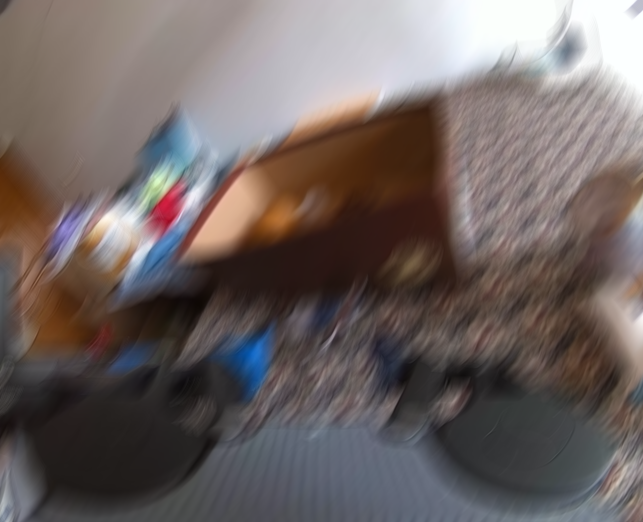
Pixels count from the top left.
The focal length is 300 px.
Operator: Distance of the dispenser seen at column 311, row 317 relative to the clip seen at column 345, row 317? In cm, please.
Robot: 5.1 cm
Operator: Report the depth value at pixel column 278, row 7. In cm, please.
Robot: It's roughly 50.7 cm from the lens.
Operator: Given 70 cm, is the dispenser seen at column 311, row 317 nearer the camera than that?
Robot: yes
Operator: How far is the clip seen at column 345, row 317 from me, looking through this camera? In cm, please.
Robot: It's roughly 24.9 cm from the lens.
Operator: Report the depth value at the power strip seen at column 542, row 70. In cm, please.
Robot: Roughly 36.9 cm.
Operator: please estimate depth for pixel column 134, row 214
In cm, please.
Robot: I'd say 79.5 cm.
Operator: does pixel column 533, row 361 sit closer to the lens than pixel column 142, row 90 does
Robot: yes
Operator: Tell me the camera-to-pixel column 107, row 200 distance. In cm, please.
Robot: Somewhere near 126.2 cm.
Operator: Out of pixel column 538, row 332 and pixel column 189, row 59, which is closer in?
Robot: Pixel column 538, row 332 is closest.
